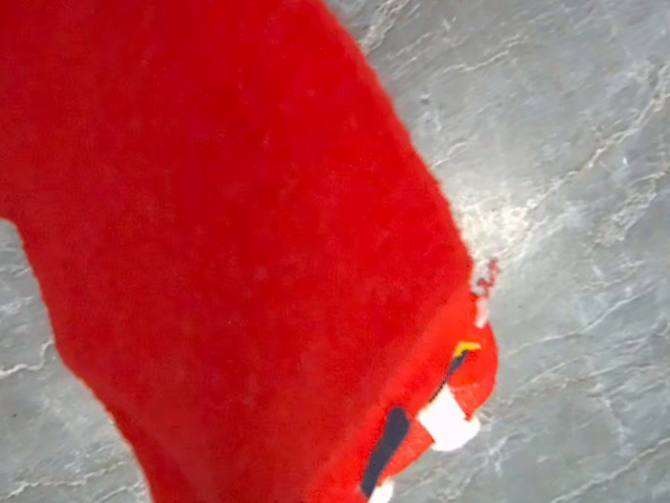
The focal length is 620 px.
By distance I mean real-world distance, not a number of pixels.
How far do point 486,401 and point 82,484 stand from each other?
0.129 m

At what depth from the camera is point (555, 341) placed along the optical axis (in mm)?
211

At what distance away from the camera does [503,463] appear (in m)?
0.225

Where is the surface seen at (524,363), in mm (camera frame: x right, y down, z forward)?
(57, 32, 211)

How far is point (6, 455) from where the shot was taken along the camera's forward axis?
0.179 meters

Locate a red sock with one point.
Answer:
(177, 106)

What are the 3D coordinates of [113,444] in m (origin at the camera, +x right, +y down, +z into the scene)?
(-0.068, 0.054, 0.186)

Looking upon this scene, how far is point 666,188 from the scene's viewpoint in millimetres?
200

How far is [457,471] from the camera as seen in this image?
0.727 ft

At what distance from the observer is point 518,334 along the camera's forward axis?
0.207 metres

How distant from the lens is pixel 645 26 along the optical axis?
0.586 ft

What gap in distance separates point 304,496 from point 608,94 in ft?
0.477

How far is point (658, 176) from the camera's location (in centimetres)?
19.8

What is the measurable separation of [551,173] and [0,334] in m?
0.161
